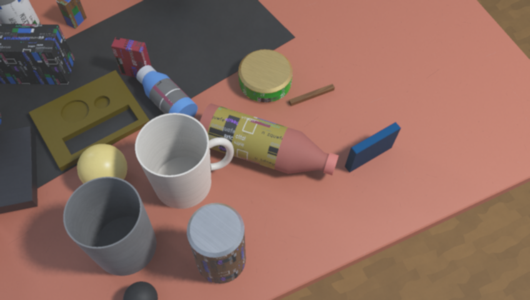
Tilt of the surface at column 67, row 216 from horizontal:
89 degrees
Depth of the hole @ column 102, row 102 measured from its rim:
7 millimeters
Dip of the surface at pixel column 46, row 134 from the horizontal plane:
0 degrees
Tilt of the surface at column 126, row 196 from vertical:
1 degree
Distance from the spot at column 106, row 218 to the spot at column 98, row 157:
83 millimeters
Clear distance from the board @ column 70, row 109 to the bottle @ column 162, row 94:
18 millimeters
